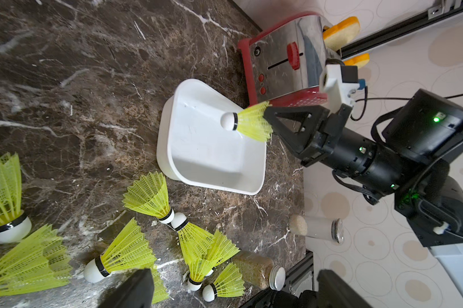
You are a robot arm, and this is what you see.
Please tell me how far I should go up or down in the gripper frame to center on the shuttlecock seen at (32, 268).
Shift 2.7 inches down.
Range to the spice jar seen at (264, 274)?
15.2 inches, roughly.
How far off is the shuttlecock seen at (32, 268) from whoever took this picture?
Maybe 6.9 inches.
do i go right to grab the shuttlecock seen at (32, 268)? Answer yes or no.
No.
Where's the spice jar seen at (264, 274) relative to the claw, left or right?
Easy: right.
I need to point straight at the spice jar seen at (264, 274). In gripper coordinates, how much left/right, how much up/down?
It's 2.4 inches right and 10.4 inches down.
